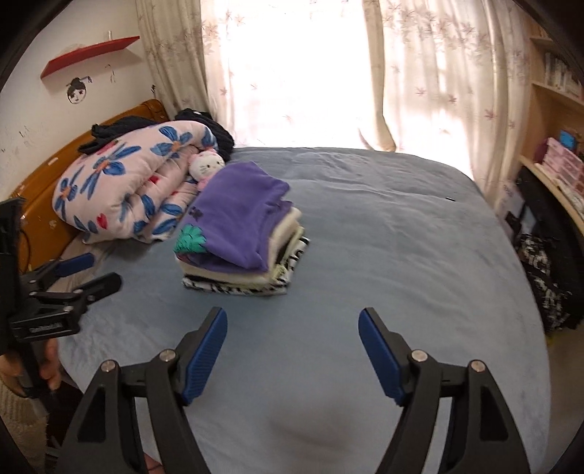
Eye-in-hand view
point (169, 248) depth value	73.1 cm.
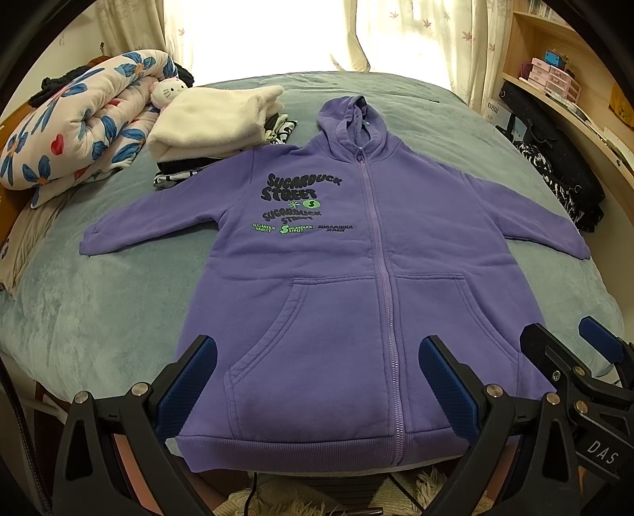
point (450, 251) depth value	33.5 cm.
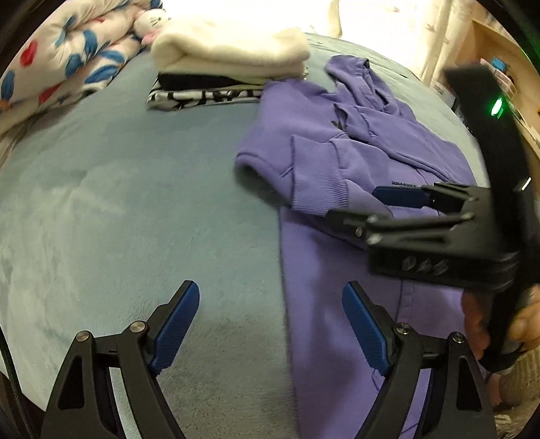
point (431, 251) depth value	7.3 cm.
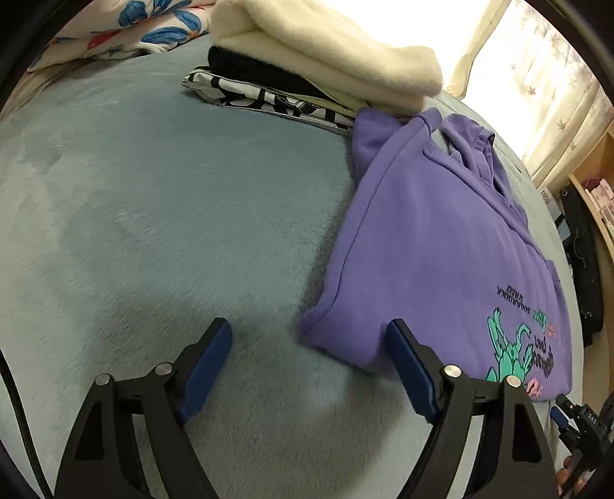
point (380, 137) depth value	20.7 cm.
